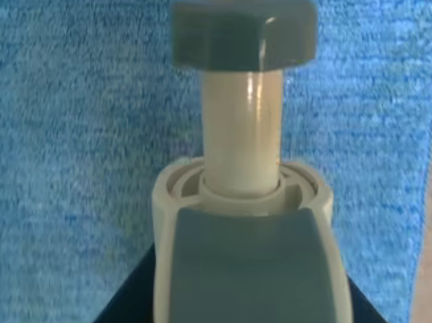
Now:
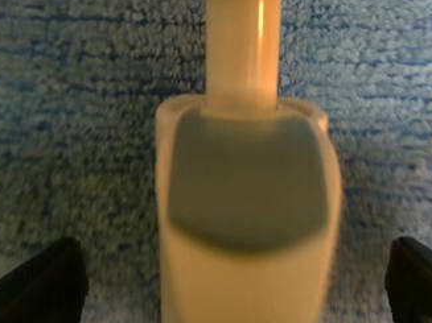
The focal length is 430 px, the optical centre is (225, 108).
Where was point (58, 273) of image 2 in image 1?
on the gripper
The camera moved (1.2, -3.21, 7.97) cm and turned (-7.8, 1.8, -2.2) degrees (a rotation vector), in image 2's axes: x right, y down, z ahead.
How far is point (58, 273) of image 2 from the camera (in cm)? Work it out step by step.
In image 1: it moves with the camera, so can't triangulate
Estimated depth ~ 8.7 cm
